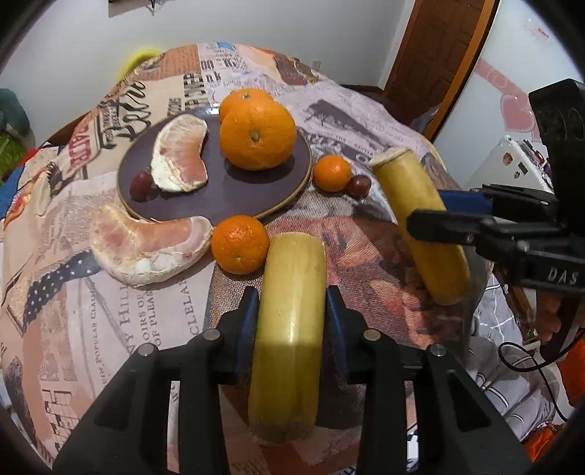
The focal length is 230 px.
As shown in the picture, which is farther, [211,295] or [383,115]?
[383,115]

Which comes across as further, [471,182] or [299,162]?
[471,182]

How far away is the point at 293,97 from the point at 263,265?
11.16 inches

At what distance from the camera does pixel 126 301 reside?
0.12 meters

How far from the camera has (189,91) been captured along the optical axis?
1.074 ft

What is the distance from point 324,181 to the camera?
184 millimetres

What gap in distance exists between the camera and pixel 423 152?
30.5 centimetres

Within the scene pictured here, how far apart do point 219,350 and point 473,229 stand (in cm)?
12.8

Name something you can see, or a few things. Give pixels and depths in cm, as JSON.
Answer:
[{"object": "newspaper-print tablecloth", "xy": [110, 329], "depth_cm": 10.2}, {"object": "dark grape", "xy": [141, 183], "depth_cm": 15.1}, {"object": "dark round plate", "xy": [256, 204], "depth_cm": 17.2}, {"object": "yellow cane segment", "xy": [289, 346], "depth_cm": 9.0}, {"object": "small mandarin", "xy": [239, 245], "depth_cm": 12.5}, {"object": "peeled pomelo wedge", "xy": [146, 249], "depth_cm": 12.0}]

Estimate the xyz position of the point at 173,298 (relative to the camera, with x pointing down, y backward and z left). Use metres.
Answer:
(0.040, -0.125, 0.077)

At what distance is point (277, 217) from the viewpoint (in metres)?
0.17

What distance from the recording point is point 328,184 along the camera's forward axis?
184mm

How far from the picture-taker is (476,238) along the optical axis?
86mm

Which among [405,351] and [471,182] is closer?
[405,351]

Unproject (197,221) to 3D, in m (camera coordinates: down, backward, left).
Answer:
(-0.009, -0.131, 0.060)

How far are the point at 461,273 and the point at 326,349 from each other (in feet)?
0.32

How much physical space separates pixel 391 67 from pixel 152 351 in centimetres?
251.0

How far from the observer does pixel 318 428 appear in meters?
0.09
